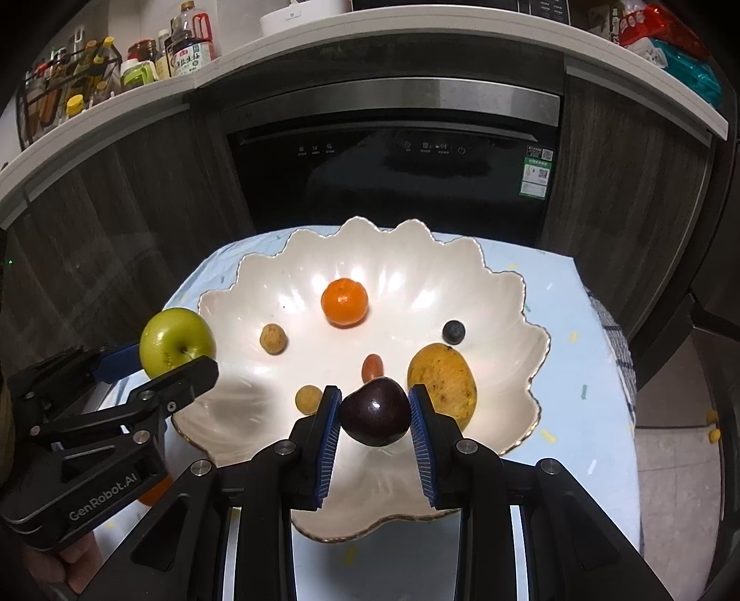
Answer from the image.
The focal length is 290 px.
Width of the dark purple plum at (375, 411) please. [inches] about 1.1 inches
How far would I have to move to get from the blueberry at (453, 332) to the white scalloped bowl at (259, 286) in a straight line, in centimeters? about 19.3 centimeters
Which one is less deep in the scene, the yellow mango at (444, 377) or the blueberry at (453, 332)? the yellow mango
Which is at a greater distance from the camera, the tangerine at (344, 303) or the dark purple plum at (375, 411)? the tangerine
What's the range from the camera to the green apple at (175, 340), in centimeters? about 11.9 centimeters
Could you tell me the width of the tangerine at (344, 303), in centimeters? about 4.3 centimeters
